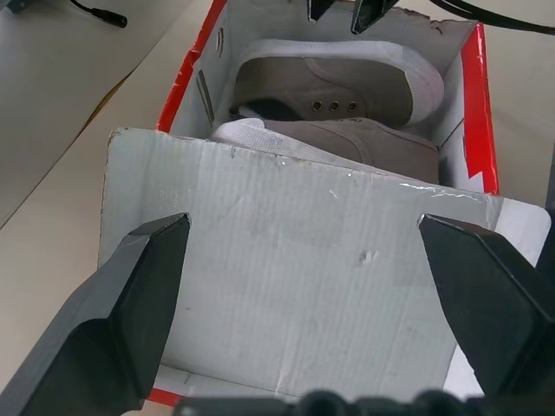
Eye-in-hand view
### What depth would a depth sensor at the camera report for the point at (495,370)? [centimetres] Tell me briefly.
It's about 7.0 cm away.

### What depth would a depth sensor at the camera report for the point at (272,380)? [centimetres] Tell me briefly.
It's about 18.5 cm away.

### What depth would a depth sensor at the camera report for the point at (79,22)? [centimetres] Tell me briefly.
It's about 33.9 cm away.

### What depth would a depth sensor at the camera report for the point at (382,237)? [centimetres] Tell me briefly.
It's about 16.4 cm away.

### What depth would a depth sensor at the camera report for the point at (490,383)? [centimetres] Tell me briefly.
It's about 7.1 cm away.

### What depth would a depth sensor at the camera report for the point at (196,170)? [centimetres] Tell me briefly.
It's about 16.7 cm away.

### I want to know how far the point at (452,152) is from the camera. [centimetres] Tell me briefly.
Looks like 23.0 cm.

